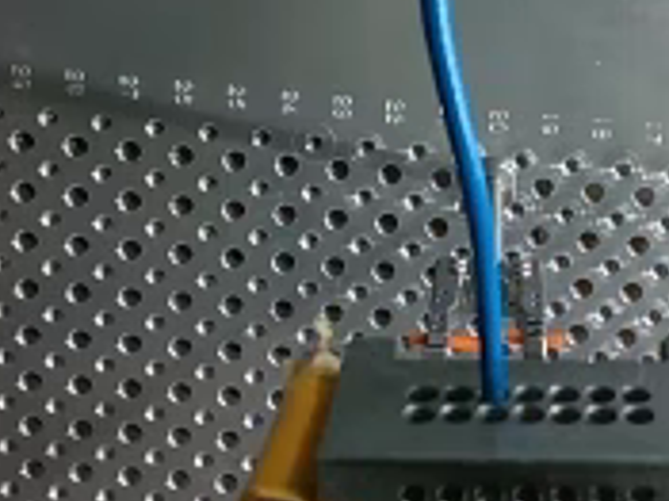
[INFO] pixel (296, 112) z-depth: 44.5 cm
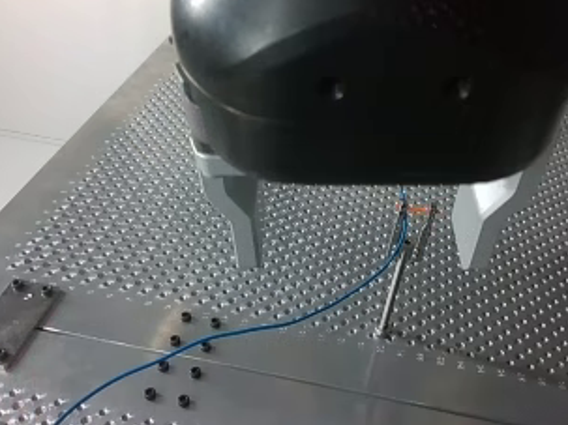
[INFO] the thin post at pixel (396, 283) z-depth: 53.3 cm
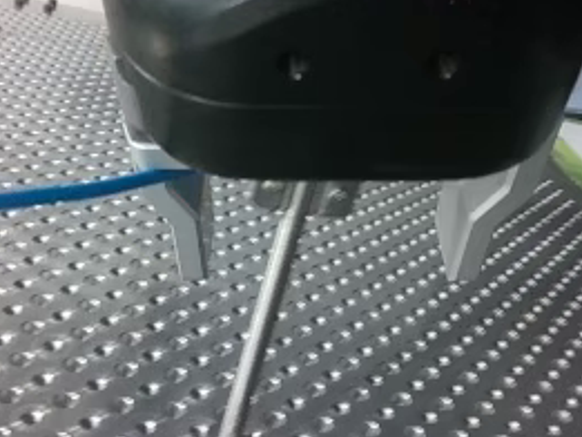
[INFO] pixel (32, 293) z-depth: 29.9 cm
